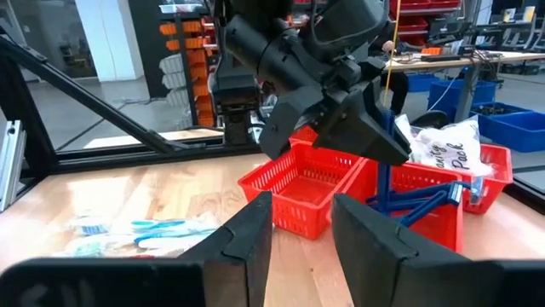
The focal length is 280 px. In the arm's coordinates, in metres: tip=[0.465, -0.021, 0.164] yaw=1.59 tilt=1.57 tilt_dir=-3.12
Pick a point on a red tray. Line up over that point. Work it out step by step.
Red tray: pixel (307, 175)
Going straight down, the gripper lands: below the image
Offset right in the image ≈ 0.036 m
Offset up in the image ≈ 0.312 m
Image right, in the arm's axes = (cos(yaw), sin(yaw)) = (cos(1.59), sin(1.59)) = (-0.019, 1.000)
Image up, in the arm's axes = (-sin(yaw), cos(yaw)) = (-1.000, -0.019)
Move = offset right × image right + offset up × image up = 0.036 × (-0.019, 1.000) + 0.312 × (-1.000, -0.019) = (-0.313, 0.030) m
New position = tip + move = (0.465, -0.021) + (-0.313, 0.030) = (0.152, 0.009) m
Distance to move = √((-0.313)² + 0.030²) = 0.314 m
Already lined up (within 0.02 m)? 0.314 ≥ 0.02, so no
